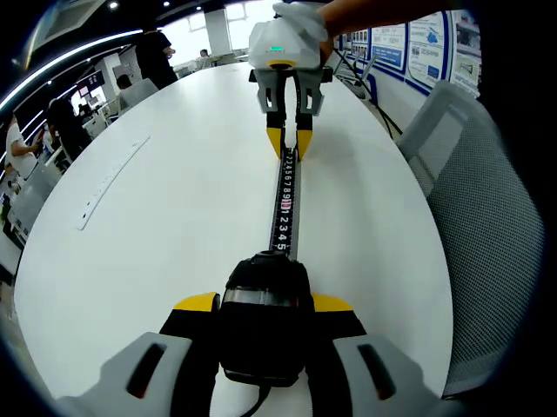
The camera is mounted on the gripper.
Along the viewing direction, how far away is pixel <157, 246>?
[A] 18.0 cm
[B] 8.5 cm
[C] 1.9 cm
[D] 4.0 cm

A

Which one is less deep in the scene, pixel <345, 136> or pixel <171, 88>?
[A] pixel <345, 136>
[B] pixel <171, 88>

A

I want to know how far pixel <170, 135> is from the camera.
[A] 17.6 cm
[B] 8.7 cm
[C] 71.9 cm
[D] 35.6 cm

D

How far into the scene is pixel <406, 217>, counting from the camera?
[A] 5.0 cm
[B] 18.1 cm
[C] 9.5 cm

B

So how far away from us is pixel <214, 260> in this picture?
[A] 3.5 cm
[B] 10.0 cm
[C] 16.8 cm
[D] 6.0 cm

C

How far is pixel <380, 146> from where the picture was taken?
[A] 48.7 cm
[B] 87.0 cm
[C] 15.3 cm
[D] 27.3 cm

D

